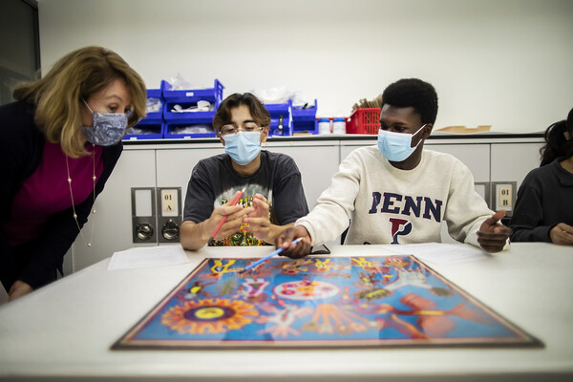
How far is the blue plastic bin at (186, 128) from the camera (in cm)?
210.5
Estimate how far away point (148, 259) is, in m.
0.879
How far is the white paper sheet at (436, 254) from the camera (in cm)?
90.2
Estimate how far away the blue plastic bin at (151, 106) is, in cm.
207.2
